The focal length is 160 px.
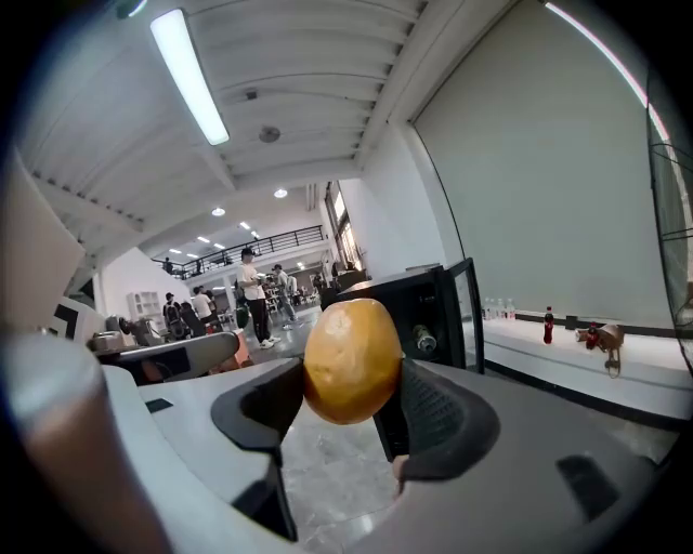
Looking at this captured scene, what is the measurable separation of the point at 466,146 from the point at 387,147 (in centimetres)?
105.5

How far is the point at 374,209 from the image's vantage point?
2653 millimetres

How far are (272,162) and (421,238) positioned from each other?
2.42 metres

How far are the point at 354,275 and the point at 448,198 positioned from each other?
73.31 inches

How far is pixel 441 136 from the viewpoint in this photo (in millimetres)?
1233

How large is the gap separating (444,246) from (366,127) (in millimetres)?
2028

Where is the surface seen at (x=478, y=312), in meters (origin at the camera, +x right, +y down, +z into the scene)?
(0.673, 0.178, 0.717)

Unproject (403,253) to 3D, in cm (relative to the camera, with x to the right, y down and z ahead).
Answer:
(74.7, -34.0, 218.3)

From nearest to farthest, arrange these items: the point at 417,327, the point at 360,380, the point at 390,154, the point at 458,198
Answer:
1. the point at 360,380
2. the point at 417,327
3. the point at 458,198
4. the point at 390,154

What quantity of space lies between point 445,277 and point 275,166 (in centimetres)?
285.1

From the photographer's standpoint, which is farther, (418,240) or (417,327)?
(418,240)

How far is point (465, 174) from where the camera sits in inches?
46.69

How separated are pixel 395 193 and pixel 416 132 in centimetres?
81.0

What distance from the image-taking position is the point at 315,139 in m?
1.88

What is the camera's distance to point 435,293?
1.823 ft

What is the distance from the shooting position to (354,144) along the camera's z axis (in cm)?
219.9

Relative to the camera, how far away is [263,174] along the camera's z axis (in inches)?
84.99

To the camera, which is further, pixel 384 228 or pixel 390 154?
pixel 384 228

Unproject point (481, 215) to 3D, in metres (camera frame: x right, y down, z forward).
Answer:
(1.190, -0.564, 1.186)

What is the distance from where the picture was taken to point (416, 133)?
1.49 meters

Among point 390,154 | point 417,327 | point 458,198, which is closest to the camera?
point 417,327

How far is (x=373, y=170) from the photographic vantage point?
2285mm

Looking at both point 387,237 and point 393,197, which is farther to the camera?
point 387,237
